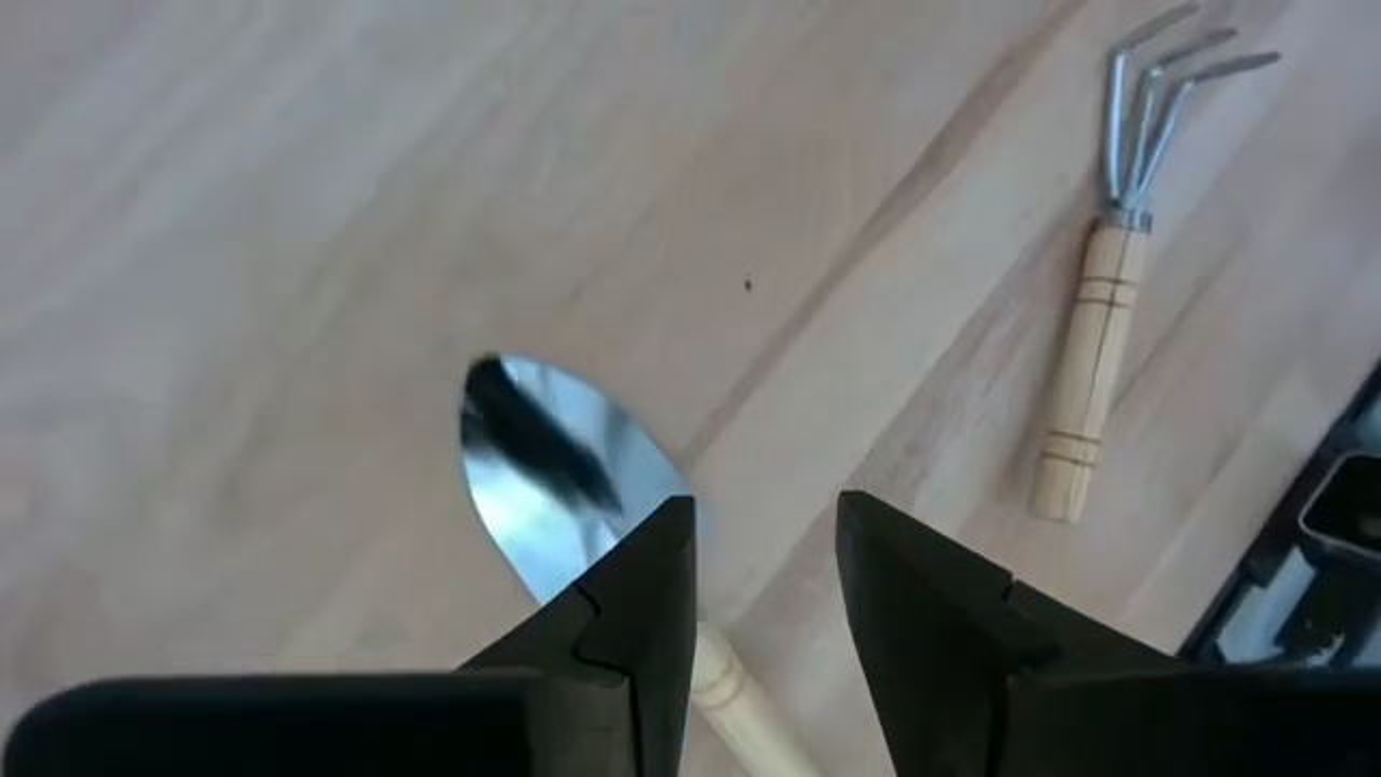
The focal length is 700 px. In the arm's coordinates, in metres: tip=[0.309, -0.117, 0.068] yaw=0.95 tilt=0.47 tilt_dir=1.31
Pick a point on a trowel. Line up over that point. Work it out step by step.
Trowel: pixel (551, 465)
Where the gripper would land: (602, 417)
Error right in the picture ≈ -0.014 m
Error up in the picture ≈ -0.011 m
Picture right, in the arm's axes = (cos(yaw), sin(yaw)) = (cos(0.95), sin(0.95)) = (0.582, 0.813)
Picture up, in the arm's axes = (-sin(yaw), cos(yaw)) = (-0.813, 0.582)
Move = error right · picture right + error up · picture up = -0.014 · (0.582, 0.813) + (-0.011) · (-0.813, 0.582) = (0.001, -0.018) m
New position = tip + move = (0.309, -0.117) + (0.001, -0.018) = (0.310, -0.135) m
Length of the move = √(0.001² + (-0.018)²) = 0.018 m
Already lined up (within 0.02 m)? 0.018 < 0.02, so yes
